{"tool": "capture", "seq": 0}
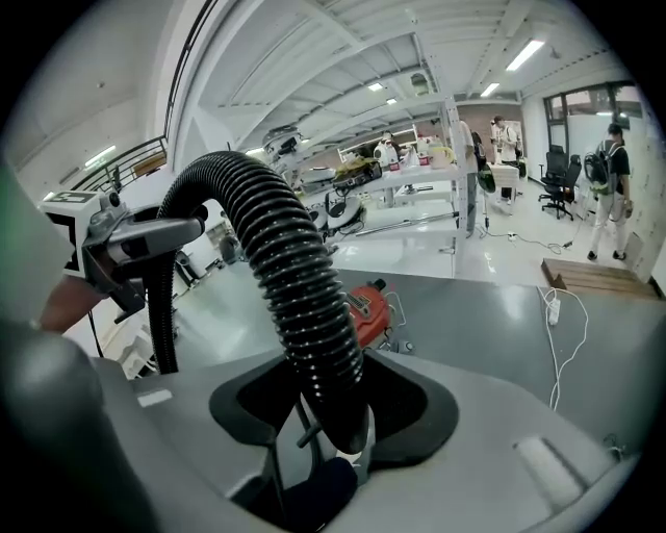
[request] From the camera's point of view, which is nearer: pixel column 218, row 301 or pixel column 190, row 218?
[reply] Should be pixel column 190, row 218.
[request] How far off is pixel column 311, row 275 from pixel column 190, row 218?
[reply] Roughly 0.15 m in a straight line.
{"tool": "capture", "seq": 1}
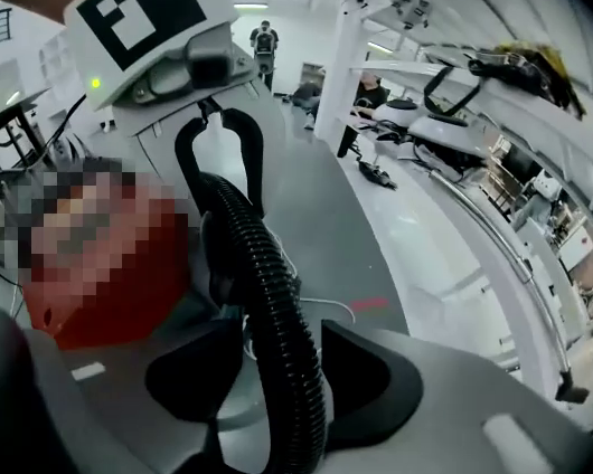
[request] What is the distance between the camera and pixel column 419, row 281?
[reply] Estimated at 0.78 m.
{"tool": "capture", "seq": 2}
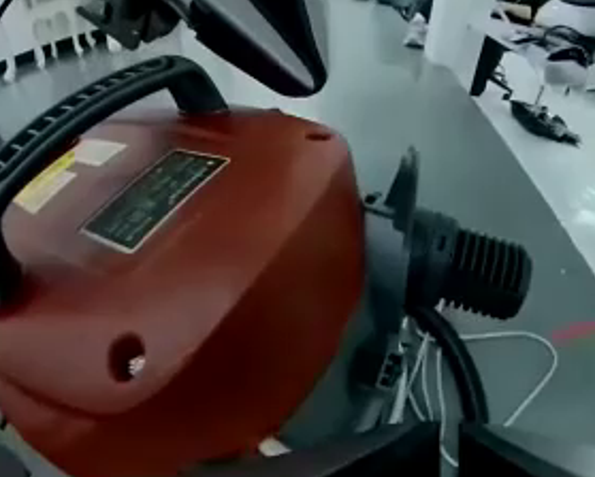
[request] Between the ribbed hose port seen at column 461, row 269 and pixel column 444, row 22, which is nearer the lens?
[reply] The nearer one is the ribbed hose port seen at column 461, row 269.
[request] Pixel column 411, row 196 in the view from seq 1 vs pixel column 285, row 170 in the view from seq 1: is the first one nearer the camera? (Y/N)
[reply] N
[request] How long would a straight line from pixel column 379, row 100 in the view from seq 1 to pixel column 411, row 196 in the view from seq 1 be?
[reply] About 1.13 m, straight-line.
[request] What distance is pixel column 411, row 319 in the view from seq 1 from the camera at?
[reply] I'd estimate 0.63 m.
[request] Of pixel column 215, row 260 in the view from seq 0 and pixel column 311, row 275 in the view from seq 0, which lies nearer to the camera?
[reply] Pixel column 311, row 275 in the view from seq 0, it seems.
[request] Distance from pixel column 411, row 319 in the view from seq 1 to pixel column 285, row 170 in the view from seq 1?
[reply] It's about 1.03 m.
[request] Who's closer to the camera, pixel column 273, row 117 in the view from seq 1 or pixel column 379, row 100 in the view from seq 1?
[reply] Pixel column 273, row 117 in the view from seq 1 is nearer the lens.
